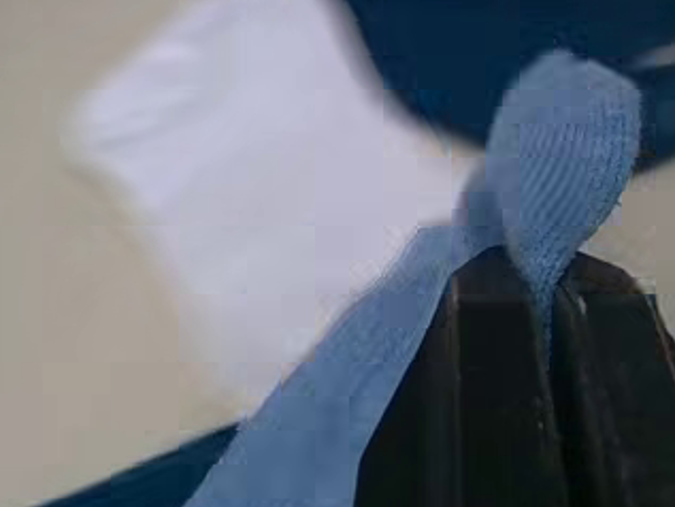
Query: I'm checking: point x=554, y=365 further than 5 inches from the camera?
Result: Nope.
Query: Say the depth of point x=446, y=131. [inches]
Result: 9.2
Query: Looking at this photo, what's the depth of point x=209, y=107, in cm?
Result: 27.6
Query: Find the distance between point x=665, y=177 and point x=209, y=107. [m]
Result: 0.146
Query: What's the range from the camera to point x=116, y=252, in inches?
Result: 9.9
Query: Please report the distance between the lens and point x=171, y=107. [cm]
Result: 28.2
